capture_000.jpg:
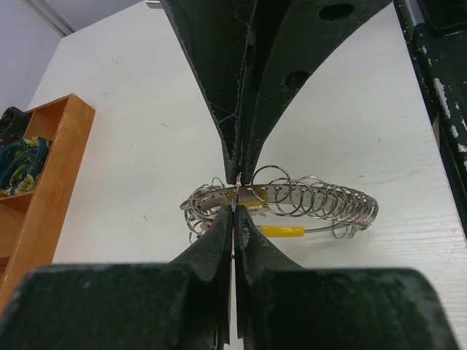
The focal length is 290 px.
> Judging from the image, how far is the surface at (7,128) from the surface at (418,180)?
551mm.
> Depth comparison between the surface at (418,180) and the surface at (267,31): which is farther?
The surface at (418,180).
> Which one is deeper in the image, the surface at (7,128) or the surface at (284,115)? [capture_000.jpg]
The surface at (7,128).
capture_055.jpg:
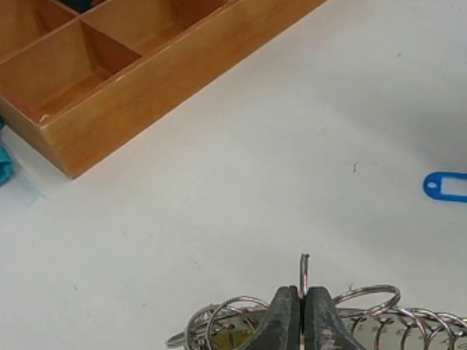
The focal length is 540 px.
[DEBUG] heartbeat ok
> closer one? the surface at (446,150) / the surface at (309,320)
The surface at (309,320).
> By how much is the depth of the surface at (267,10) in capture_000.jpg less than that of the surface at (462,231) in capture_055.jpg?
240mm.
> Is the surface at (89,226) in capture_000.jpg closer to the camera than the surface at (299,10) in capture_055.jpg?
Yes.
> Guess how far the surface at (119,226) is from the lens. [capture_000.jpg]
350mm.
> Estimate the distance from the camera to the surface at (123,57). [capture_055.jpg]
426mm.
